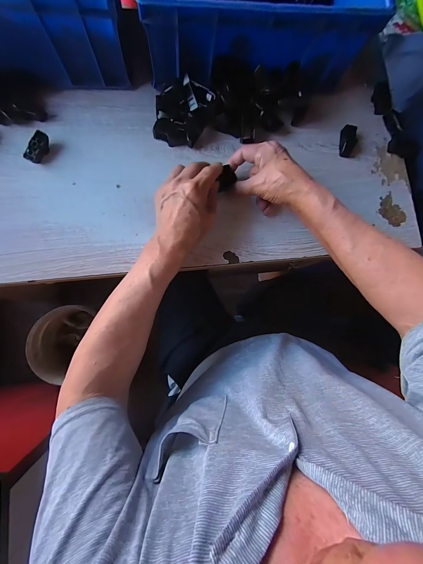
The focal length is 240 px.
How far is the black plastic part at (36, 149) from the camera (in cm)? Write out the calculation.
Endpoints: (45, 133), (30, 161)
Physical size ~ 4.8 cm
Size in the image = sqrt((45 - 30)**2 + (161 - 133)**2) = 32 px
Distance from the camera = focal length * physical size / size in the image = 240 * 4.8 / 32 = 36.0 cm
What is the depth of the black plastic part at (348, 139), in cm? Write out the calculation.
Endpoints: (349, 124), (346, 158)
Physical size ~ 6.0 cm
Size in the image = sqrt((349 - 346)**2 + (158 - 124)**2) = 34 px
Distance from the camera = focal length * physical size / size in the image = 240 * 6.0 / 34 = 42.4 cm
